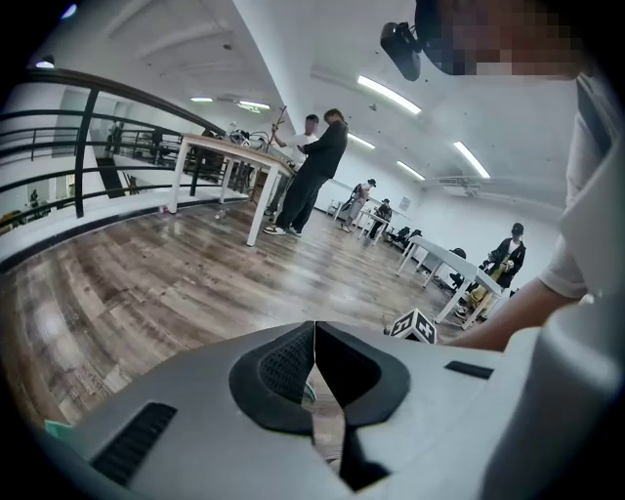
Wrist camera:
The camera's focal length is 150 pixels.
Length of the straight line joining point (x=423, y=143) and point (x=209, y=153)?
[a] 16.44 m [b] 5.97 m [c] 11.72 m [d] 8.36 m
[b]

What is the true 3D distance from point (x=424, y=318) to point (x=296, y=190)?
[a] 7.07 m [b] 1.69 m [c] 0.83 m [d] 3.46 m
[b]

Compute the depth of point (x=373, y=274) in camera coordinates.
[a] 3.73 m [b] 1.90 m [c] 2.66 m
[b]

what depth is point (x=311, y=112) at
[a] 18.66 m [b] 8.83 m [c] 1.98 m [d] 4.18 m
[d]

